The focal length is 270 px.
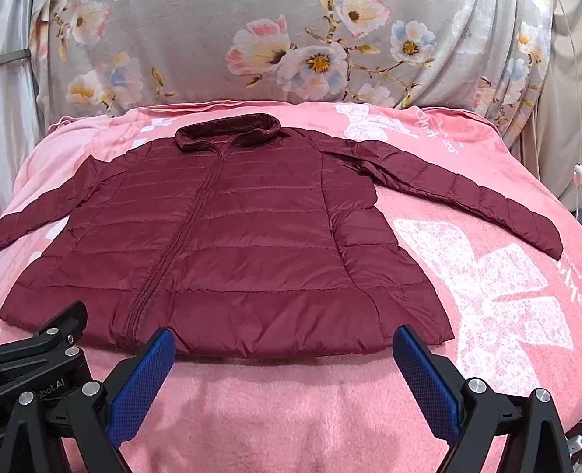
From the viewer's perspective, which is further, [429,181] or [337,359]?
[429,181]

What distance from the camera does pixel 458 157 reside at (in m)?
0.577

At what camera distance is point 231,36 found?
0.581 metres

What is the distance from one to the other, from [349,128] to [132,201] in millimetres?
544

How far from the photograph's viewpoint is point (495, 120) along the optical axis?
0.729 metres

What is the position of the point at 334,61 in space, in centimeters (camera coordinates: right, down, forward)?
(13.4, -53.3, 69.2)

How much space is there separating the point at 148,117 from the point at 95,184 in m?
0.416

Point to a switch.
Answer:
[577, 176]

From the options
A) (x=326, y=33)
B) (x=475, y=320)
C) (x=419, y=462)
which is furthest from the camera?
(x=326, y=33)

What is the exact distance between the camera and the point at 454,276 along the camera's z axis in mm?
274

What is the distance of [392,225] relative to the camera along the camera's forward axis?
0.345 m

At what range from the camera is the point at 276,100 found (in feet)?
2.571

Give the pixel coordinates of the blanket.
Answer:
(502, 311)

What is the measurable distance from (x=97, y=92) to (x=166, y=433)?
965mm

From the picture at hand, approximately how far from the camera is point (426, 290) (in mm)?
227

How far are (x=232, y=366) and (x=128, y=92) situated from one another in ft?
2.929

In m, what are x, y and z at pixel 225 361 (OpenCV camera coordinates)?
(-0.052, 0.100, 0.197)

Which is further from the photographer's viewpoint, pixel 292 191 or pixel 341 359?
pixel 292 191

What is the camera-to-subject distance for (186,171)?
17.94 inches
